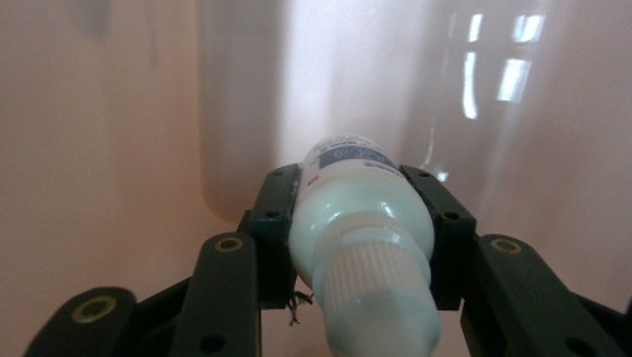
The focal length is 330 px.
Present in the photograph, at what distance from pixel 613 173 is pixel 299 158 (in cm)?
15.0

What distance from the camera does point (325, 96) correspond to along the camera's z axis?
0.142 metres

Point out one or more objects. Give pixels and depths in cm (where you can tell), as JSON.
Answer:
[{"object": "pink inner wall", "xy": [110, 111]}, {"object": "small white bottle", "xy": [356, 230], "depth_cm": 6.5}]

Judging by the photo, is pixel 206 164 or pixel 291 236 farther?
pixel 206 164

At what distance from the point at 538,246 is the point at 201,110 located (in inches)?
7.22

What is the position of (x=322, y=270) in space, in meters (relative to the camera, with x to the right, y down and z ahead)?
(0.001, 0.018, 0.064)

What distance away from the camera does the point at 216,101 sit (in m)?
0.142

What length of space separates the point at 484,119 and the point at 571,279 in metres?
0.113

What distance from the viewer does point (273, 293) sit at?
80 mm

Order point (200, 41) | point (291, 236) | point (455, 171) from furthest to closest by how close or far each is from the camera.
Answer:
point (455, 171) > point (200, 41) > point (291, 236)

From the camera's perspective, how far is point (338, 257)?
6.3cm

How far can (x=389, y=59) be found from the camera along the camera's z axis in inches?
5.36

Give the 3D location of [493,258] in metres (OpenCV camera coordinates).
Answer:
(0.037, 0.017, 0.068)

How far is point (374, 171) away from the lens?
7.5 centimetres

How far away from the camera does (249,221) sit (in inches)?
3.04

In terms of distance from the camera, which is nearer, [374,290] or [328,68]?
[374,290]

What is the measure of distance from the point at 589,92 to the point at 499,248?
0.380 ft

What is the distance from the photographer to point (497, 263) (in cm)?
6.6
